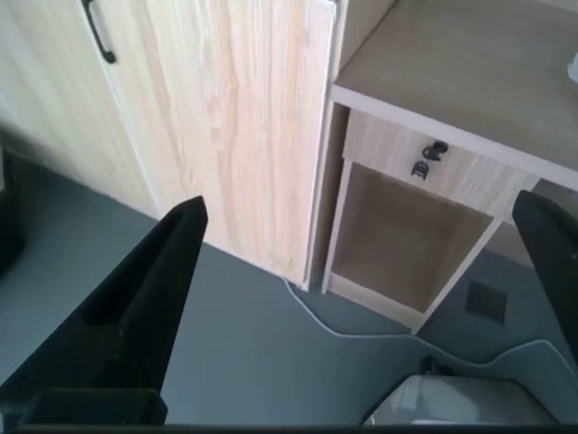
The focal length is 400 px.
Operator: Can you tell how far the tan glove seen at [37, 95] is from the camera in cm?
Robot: Not in view.
Operator: What's the camera depth reading for the spot at [397, 350] in cm?
Robot: 103.9 cm.
Operator: distance from camera to the grey floor seen at [237, 361] in cm?
Robot: 101.6 cm.
